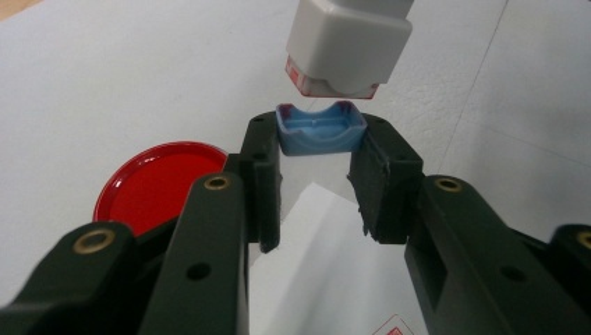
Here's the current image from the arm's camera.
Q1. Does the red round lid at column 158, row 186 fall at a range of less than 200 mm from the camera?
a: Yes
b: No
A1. a

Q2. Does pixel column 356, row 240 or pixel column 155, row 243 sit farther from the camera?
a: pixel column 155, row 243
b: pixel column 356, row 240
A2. b

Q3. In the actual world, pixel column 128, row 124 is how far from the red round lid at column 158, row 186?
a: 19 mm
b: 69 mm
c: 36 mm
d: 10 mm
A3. b

